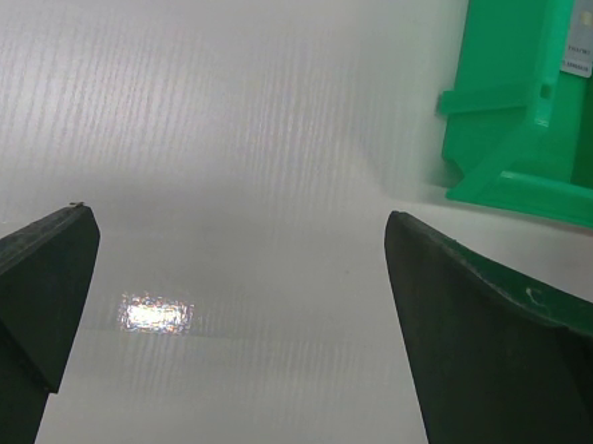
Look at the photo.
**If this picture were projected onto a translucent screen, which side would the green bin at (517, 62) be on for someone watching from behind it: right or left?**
Left

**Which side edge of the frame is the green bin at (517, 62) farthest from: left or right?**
Left

